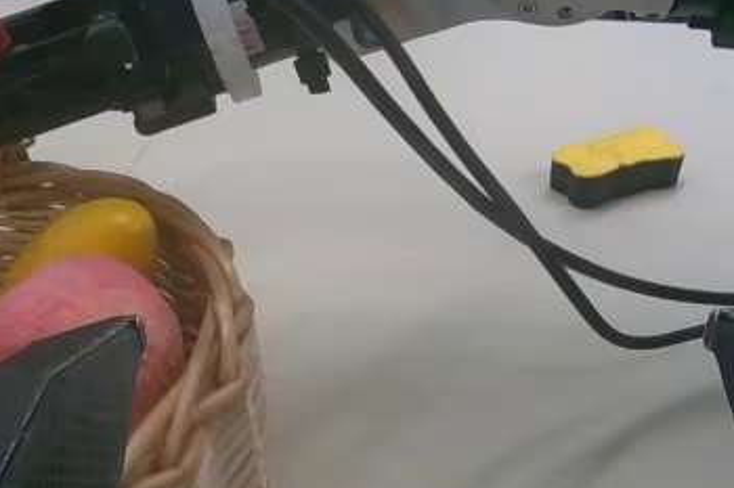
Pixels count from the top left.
how long is the small yellow block at 619,164 actually, not in the image

approximately 7.2 centimeters

What's the distance from my viewpoint to the small yellow block at 619,164?

approximately 42.7 centimeters

